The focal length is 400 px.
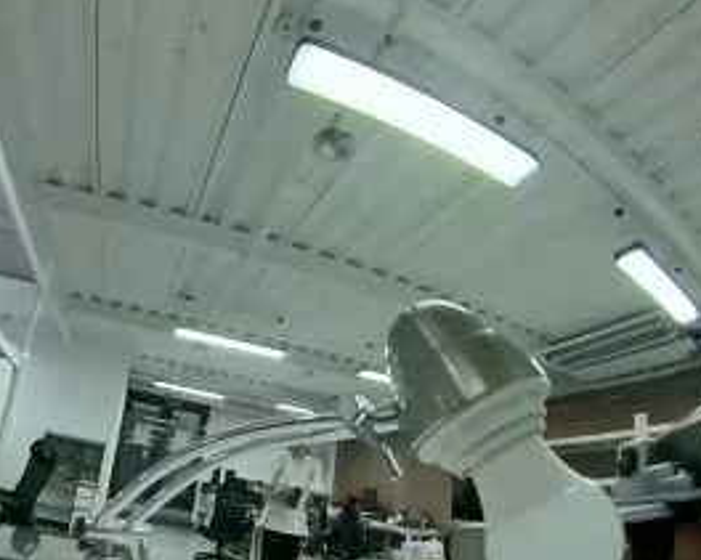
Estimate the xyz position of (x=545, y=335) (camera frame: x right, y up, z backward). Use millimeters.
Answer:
(2031, -494, -4298)

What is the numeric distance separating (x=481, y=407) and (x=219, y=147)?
7.960 feet

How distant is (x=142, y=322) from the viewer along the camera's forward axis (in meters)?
4.018

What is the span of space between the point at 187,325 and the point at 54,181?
2.287m

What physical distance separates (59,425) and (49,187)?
2.921 m

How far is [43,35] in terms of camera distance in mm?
1492

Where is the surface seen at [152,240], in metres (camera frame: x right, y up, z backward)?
(-1.516, 0.376, -2.967)

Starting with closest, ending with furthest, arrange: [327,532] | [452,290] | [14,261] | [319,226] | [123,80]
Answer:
[14,261] < [123,80] < [319,226] < [452,290] < [327,532]

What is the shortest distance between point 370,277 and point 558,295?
1660mm

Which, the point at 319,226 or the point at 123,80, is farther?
the point at 319,226

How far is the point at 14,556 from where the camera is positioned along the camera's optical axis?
75.3cm

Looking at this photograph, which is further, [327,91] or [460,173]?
[460,173]

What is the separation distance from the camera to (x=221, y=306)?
3.992 m

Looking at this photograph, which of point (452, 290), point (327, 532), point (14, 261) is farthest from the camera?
point (327, 532)

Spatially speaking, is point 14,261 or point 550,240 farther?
point 550,240

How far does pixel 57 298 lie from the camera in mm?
3479

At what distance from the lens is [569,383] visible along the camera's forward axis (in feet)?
15.287

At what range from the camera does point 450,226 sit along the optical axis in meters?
2.934

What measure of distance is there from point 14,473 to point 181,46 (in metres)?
4.602

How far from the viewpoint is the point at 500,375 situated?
14.0cm

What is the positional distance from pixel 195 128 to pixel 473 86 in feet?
4.643

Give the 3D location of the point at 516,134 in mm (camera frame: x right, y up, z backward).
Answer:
(879, 767, -2227)

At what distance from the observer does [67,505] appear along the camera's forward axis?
322.5 centimetres
